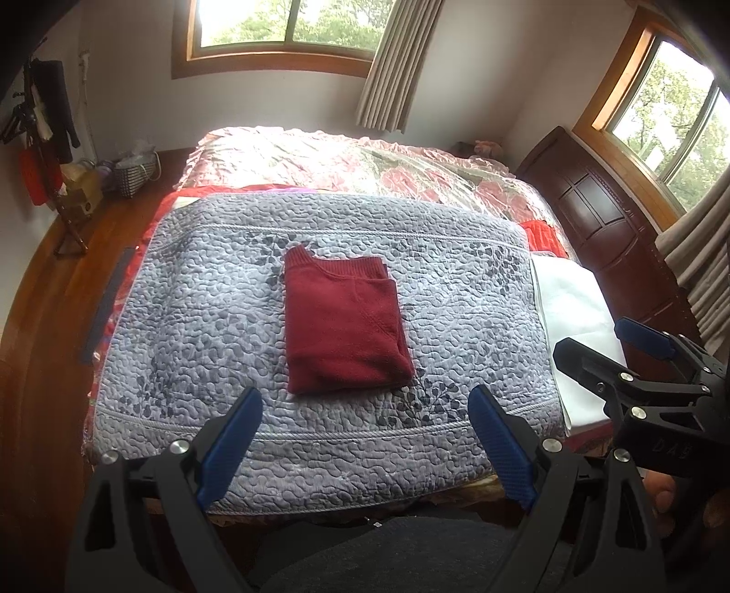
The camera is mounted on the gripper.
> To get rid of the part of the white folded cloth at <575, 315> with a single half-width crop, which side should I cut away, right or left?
right
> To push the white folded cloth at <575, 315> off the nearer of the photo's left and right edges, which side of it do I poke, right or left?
left
